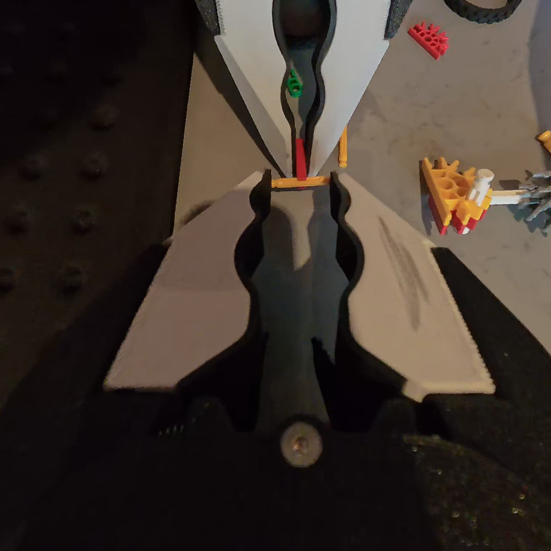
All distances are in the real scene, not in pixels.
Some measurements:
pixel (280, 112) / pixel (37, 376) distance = 4.3 inches
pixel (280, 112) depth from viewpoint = 5.1 inches
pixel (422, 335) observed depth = 2.9 inches
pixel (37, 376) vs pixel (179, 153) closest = Pixel (37, 376)
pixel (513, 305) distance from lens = 6.0 inches
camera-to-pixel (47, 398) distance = 2.7 inches
